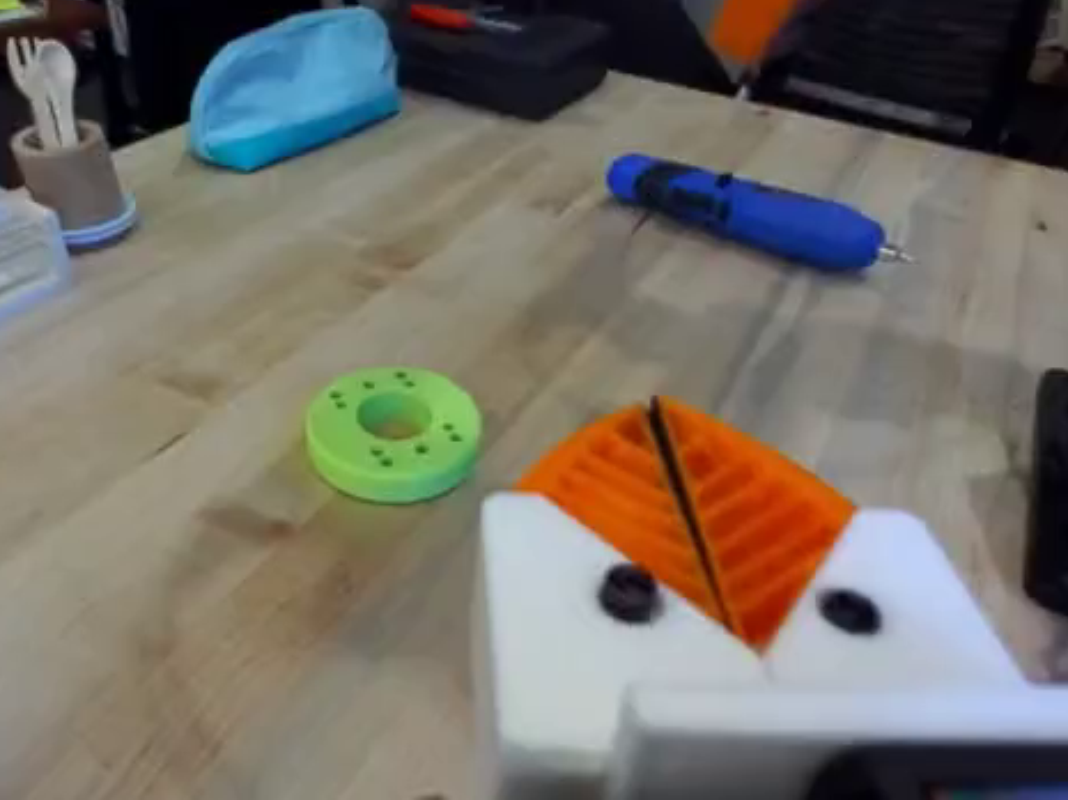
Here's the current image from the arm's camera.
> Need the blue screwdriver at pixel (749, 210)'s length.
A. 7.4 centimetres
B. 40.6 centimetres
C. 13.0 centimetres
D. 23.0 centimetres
D.
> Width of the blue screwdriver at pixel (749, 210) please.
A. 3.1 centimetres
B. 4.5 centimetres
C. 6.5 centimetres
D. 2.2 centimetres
B.
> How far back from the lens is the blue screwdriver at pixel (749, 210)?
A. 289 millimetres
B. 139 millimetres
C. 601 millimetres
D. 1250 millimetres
C.
